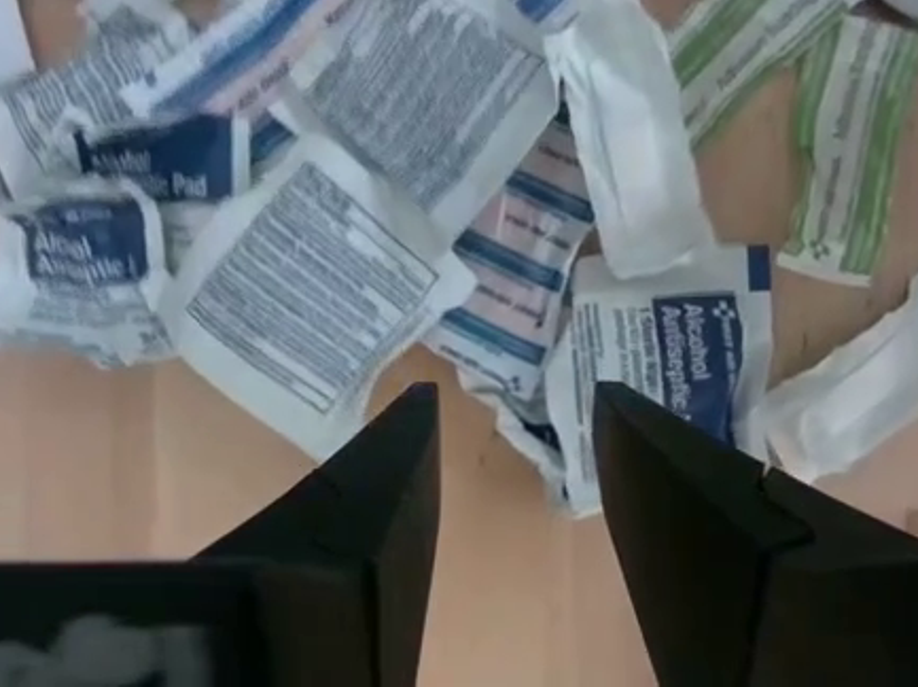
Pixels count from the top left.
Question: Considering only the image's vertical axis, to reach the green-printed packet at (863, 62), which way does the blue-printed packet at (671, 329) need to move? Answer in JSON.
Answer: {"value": "up"}

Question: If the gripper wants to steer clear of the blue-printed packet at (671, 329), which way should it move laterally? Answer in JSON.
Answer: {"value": "left"}

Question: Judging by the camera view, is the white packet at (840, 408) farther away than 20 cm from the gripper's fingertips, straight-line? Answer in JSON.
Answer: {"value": false}

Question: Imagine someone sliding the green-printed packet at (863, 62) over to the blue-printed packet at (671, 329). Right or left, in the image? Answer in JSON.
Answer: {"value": "left"}

